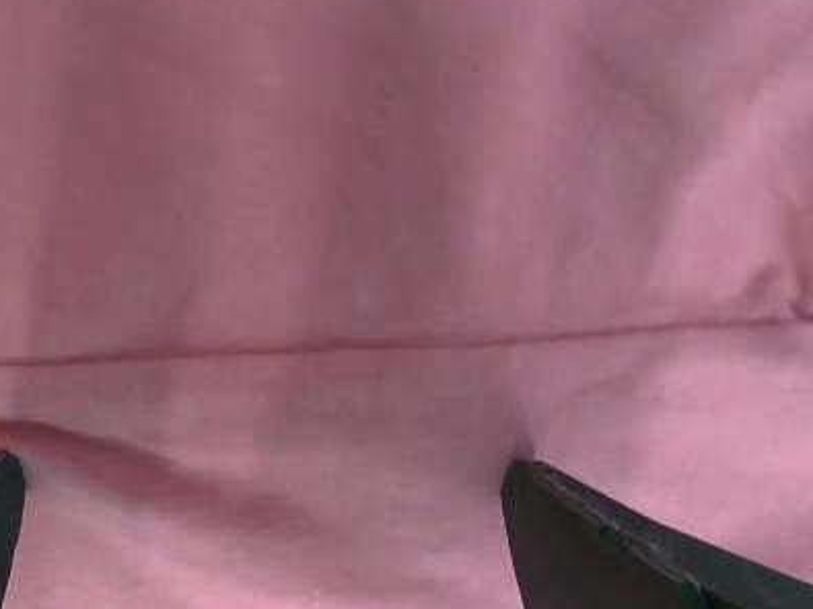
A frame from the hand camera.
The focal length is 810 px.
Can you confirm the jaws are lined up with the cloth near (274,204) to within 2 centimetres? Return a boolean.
false
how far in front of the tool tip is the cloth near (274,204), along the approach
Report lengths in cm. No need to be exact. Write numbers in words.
three centimetres
